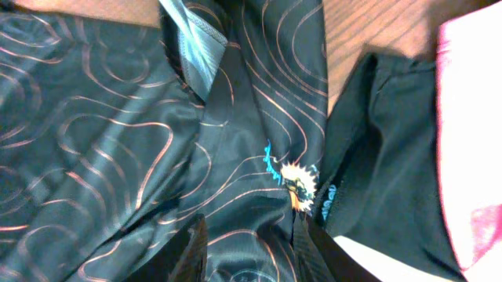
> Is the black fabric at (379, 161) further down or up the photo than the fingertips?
Up
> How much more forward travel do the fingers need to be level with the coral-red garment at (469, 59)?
Around 11.0 cm
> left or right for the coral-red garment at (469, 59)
Right
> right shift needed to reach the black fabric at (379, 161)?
Yes
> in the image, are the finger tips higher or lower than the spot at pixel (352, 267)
Higher
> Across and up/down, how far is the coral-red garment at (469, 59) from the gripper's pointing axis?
Right 15.1 cm, then up 5.0 cm
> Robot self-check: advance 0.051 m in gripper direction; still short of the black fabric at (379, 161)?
Yes
